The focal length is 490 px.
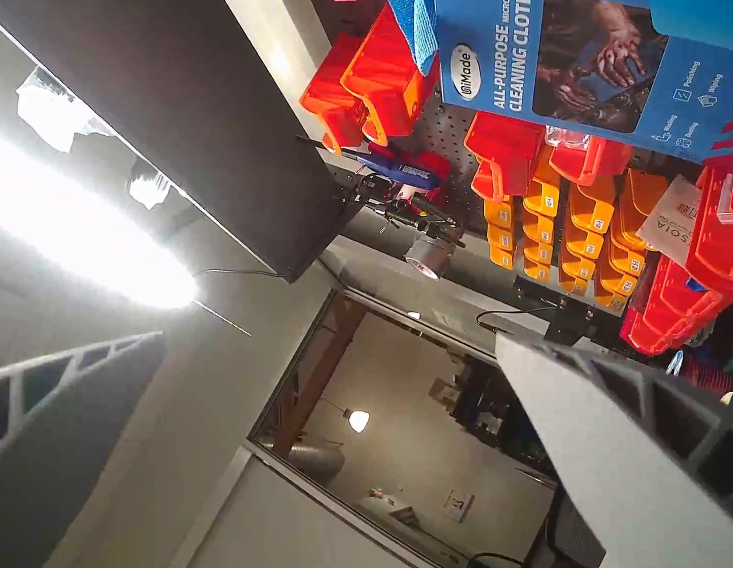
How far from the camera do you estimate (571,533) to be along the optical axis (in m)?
1.612

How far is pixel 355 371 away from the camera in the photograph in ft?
20.306

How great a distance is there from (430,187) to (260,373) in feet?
7.588

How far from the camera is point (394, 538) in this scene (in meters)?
2.374

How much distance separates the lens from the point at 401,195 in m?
0.928

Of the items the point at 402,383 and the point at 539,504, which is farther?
the point at 402,383

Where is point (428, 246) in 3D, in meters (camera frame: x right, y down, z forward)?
(0.140, -0.077, 1.078)

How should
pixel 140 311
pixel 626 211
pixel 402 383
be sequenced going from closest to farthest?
pixel 626 211 → pixel 140 311 → pixel 402 383

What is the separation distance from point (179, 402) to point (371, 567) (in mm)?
1391

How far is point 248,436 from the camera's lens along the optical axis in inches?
109.81

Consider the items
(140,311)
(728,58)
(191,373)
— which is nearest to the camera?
(728,58)

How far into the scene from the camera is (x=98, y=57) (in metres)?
0.594

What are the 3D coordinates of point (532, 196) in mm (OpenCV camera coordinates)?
(264, -133, 760)

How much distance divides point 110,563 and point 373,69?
3.216 metres

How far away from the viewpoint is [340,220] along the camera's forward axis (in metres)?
1.300

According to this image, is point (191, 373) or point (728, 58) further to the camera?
point (191, 373)

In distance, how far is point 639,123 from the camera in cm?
31.9

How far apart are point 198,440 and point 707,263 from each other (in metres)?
2.820

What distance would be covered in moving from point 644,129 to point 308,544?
2687mm

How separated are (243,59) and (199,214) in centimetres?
80.0

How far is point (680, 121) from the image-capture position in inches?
11.82

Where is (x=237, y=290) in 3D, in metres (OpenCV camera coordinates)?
(-0.776, 0.057, 2.939)

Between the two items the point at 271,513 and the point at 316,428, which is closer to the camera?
the point at 271,513
